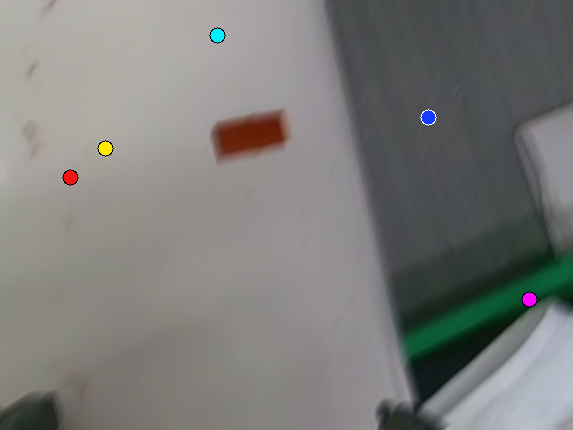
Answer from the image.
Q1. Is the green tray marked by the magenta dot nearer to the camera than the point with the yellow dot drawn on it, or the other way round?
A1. The point with the yellow dot drawn on it

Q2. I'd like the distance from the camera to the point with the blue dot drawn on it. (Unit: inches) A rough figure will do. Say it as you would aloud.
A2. Seventeen inches

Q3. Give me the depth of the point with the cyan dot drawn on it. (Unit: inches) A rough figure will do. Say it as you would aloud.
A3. Seven inches

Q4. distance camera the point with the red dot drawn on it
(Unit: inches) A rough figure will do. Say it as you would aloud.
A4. Six inches

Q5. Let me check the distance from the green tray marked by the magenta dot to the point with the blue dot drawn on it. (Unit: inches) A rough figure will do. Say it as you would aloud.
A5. Four inches

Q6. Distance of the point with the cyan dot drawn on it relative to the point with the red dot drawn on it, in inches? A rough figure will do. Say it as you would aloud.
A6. Two inches

